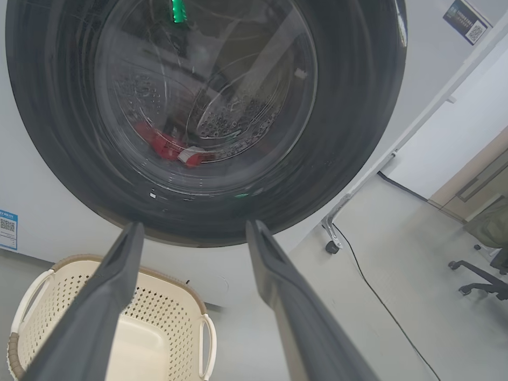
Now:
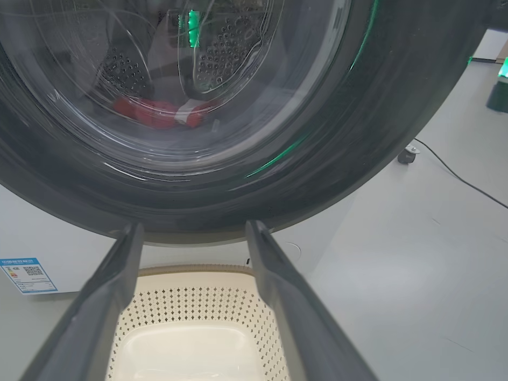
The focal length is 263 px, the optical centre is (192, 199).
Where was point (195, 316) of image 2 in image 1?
[128, 312]
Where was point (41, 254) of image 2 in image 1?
[25, 215]
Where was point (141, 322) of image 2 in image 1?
hidden
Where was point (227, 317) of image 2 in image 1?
[154, 321]
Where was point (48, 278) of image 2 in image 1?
[15, 236]
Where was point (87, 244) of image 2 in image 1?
[69, 221]
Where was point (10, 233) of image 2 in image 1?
[10, 188]
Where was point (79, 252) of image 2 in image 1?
[59, 224]
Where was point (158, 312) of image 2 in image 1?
hidden
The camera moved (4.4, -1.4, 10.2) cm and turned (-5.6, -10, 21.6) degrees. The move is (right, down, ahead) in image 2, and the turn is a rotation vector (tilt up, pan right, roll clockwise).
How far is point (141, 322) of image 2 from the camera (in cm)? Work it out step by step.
Match in image 1: hidden, so can't triangulate
Estimated depth ≈ 39.9 cm
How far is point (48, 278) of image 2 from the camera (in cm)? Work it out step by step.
Match in image 1: (15, 236)
Lens distortion: small
Corrected for the turn = (15, 236) rotated by (5.6, 10, -21.6) degrees = (95, 256)
Parallax in x = 95 − 48 = 47 px
Pixels from centre = 95 − 192 = -97 px
Depth = (focal length × move right − pixels from centre × move ahead) ÷ parallax = (263 × 4.4 − (-97) × 10.2) ÷ 47 = (1157.2 − (-989.4)) ÷ 47 = 2146.6 ÷ 47 = 45.7 cm
